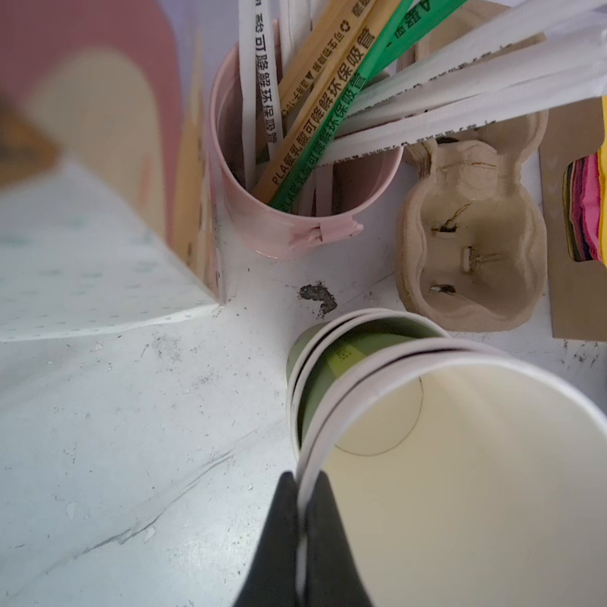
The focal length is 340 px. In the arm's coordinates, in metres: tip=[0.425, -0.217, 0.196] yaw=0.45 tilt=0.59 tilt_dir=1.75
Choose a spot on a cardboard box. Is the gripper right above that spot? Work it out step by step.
Cardboard box: pixel (582, 312)
Spot straight below the gripper: (260, 393)
Gap right in the image ≈ 0.266 m
Gap up in the image ≈ 0.059 m
Image right, in the arm's axes = (cos(yaw), sin(yaw)) = (cos(0.45), sin(0.45)) = (0.900, 0.435)
Image up, in the arm's axes = (-sin(yaw), cos(yaw)) = (-0.435, 0.900)
Move = gap right * image right + gap up * image up = 0.266 * (0.900, 0.435) + 0.059 * (-0.435, 0.900) = (0.214, 0.169) m
Target = tip + move = (0.425, -0.217) + (0.214, 0.169) = (0.639, -0.048) m
Distance to move = sqrt(0.214^2 + 0.169^2) = 0.273 m
Lined up (within 0.02 m)? 0.273 >= 0.02, so no
